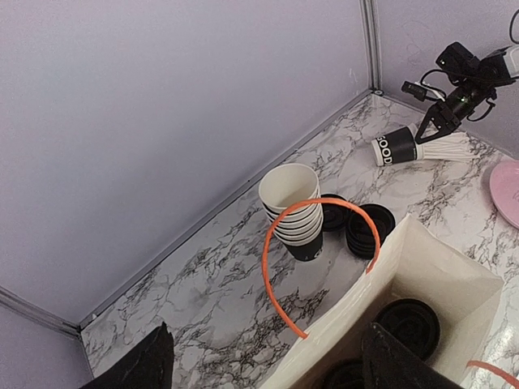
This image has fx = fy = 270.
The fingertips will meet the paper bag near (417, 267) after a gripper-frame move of 16.6 cm right, 8.9 cm down and 14.6 cm forward.
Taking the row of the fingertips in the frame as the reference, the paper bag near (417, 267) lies above it.
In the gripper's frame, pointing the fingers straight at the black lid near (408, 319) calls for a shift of 17.3 cm right and 16.1 cm down.
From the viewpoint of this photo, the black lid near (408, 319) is 27.9 cm away.
